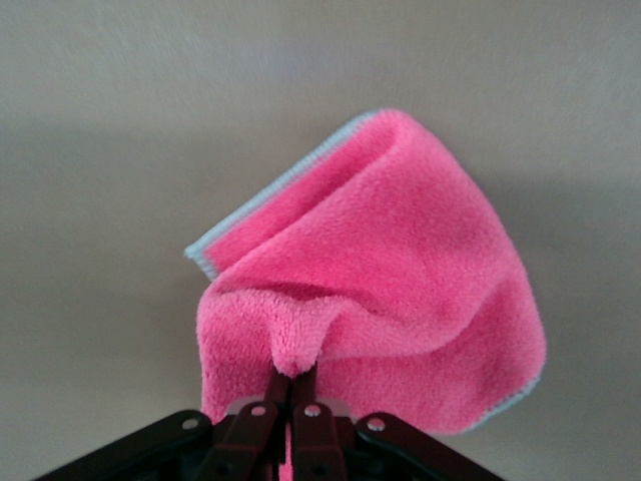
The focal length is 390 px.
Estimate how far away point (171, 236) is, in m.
0.184
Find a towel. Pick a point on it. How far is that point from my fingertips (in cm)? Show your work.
Where the fingertips would meet: pixel (297, 383), depth ~ 16.4 cm
Towel: pixel (373, 266), depth ~ 16.1 cm
Ahead = object depth - fingertip depth = 16.1 - 16.4 = -0.3 cm
Right of the fingertips ~ 3.2 cm
Down from the fingertips ~ -5.0 cm
Distance = sqrt(ahead**2 + right**2 + down**2) = sqrt((-0.3)**2 + 3.2**2 + (-5.0)**2) = 5.9 cm
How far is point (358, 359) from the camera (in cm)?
16.4
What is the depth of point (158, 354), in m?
0.203
